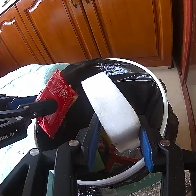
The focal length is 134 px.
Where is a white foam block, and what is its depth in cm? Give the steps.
Location: (112, 105)
Edge pixels: (99, 120), (129, 104)
Apparent size = √((129 − 99)² + (120 − 104)²) = 34 px
True size ≈ 2.9 cm
Depth = focal length × true size / apparent size = 134 × 2.9 / 34 = 11.4 cm
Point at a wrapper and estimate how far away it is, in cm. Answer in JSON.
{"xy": [56, 99], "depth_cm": 16.2}
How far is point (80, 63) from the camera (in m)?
0.231
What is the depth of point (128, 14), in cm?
62.2
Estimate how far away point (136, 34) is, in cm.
70.5
